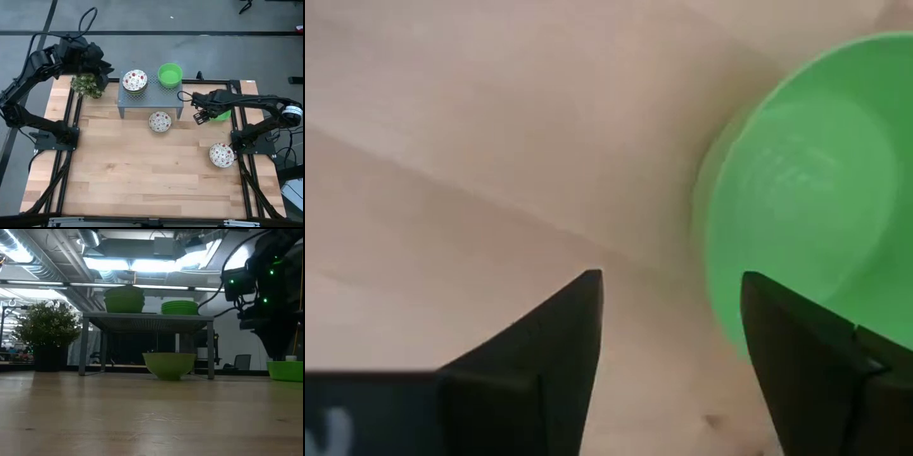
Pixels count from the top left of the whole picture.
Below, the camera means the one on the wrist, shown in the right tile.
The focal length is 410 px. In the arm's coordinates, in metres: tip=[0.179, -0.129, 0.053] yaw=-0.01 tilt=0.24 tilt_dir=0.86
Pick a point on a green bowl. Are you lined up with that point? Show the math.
Green bowl: pixel (864, 177)
Spot straight below the gripper: (638, 248)
Offset right in the picture ≈ 0.096 m
Offset up in the picture ≈ 0.030 m
Picture right, in the arm's axes = (cos(yaw), sin(yaw)) = (cos(-0.01), sin(-0.01)) = (1.000, -0.010)
Picture up, in the arm's axes = (-sin(yaw), cos(yaw)) = (0.010, 1.000)
Move = offset right * picture right + offset up * picture up = 0.096 * (1.000, -0.010) + 0.030 * (0.010, 1.000) = (0.096, 0.029) m
Target = tip + move = (0.179, -0.129) + (0.096, 0.029) = (0.275, -0.100) m
Distance to move = sqrt(0.096^2 + 0.029^2) = 0.100 m
Lined up (within 0.02 m)? 0.100 >= 0.02, so no
